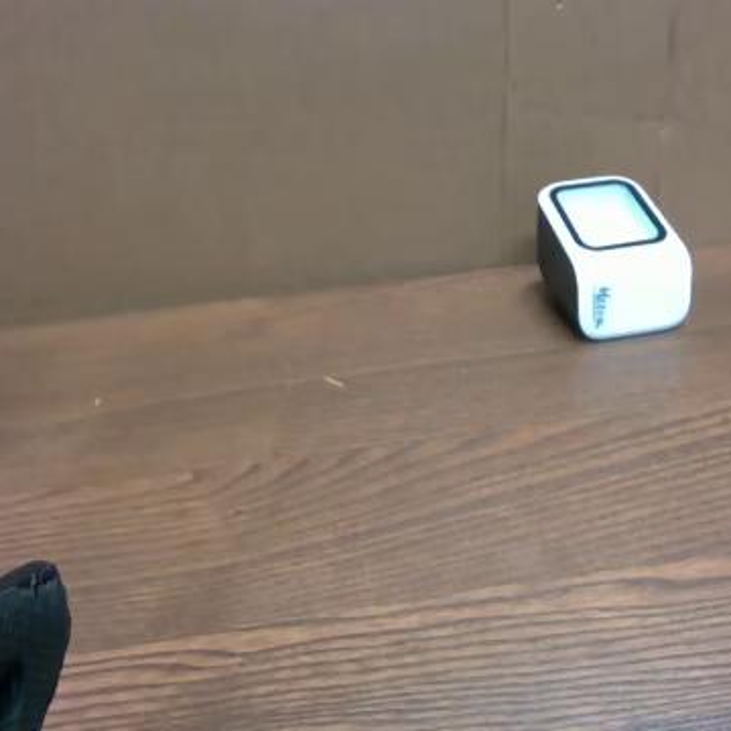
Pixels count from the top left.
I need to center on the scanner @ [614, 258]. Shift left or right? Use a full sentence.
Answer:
For alignment with the scanner @ [614, 258], the direction of travel is right.
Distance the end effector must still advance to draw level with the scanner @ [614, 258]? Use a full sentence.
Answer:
To be level with the scanner @ [614, 258], the gripper must still advance 0.395 metres.
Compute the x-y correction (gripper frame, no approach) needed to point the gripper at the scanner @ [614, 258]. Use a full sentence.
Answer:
In gripper coordinates, pointing the fingers straight at the scanner @ [614, 258] calls for a shift of 0.151 metres to the right and 0.066 metres down.
